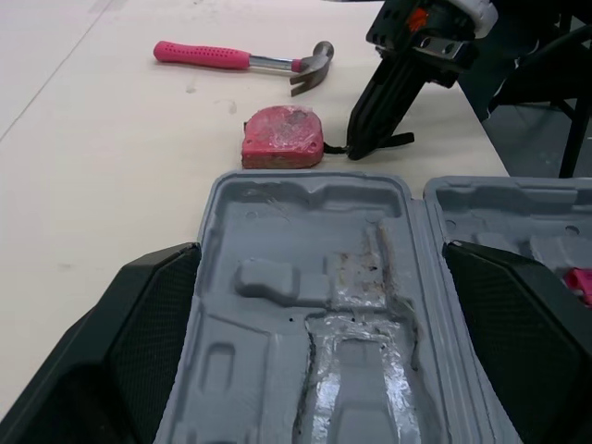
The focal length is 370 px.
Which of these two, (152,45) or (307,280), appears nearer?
(307,280)

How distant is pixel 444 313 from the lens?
0.18 m

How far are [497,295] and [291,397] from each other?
0.12 meters

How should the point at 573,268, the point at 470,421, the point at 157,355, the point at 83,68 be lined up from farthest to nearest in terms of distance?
1. the point at 83,68
2. the point at 573,268
3. the point at 470,421
4. the point at 157,355

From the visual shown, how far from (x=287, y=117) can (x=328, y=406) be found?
7.83 inches

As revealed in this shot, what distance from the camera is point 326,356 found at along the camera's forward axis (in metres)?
0.17

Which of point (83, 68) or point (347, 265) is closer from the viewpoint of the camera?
point (347, 265)

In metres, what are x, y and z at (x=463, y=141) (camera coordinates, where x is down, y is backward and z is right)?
(-0.065, -0.279, 0.136)

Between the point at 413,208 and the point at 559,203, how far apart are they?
8.7 cm

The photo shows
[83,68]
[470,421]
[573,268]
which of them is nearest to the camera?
[470,421]

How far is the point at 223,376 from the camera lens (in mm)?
169

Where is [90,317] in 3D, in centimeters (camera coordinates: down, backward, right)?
(1.6, -6.2, -3.4)

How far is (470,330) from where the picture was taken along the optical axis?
89mm

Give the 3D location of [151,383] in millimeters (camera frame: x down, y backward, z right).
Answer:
(30, -69, -26)

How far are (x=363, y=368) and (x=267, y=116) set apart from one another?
191 millimetres

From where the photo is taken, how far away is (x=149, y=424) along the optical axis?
68 millimetres

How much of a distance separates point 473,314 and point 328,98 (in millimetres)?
276

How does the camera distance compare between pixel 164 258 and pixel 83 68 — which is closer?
pixel 164 258

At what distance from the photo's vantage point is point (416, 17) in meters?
0.21

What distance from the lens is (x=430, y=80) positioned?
243 millimetres

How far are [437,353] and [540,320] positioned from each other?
0.387ft

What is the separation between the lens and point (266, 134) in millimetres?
264

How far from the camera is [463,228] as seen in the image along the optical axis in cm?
21.2
